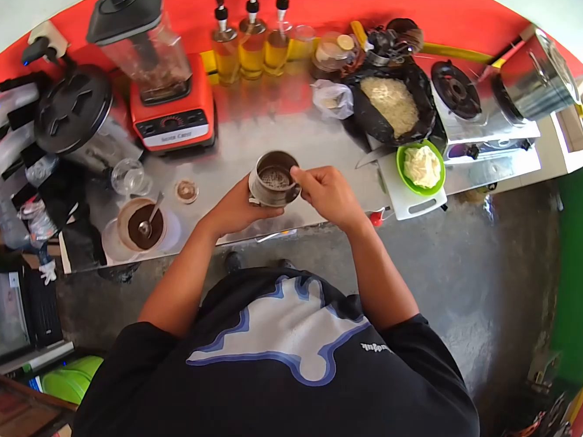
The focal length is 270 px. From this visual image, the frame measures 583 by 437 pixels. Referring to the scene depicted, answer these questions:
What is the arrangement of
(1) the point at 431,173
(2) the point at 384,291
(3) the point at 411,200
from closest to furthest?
1. (2) the point at 384,291
2. (1) the point at 431,173
3. (3) the point at 411,200

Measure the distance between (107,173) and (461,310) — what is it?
2040mm

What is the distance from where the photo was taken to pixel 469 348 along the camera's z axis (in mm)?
1519

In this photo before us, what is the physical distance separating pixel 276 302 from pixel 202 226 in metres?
0.182

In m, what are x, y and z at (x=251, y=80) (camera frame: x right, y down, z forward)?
(-0.111, -0.416, 0.728)

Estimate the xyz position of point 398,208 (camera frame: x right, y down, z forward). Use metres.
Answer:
(0.306, -0.026, 0.721)

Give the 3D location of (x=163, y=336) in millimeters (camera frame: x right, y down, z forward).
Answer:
(-179, 173, 326)

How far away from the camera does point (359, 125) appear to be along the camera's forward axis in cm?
71.5

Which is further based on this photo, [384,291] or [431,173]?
[431,173]

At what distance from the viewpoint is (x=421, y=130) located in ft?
2.107

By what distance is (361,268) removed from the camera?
0.426 m

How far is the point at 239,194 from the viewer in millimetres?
461

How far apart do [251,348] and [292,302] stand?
131 mm

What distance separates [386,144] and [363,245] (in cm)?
40.4

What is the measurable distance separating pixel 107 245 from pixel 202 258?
16.27 inches

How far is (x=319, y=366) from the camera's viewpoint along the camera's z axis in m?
0.240

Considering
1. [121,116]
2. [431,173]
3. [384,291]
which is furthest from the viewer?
[431,173]

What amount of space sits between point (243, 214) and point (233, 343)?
0.783 ft

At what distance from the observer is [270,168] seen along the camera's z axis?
1.596ft

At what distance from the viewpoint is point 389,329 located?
1.305 ft

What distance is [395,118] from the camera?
0.696 m

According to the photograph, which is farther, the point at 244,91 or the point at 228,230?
the point at 244,91
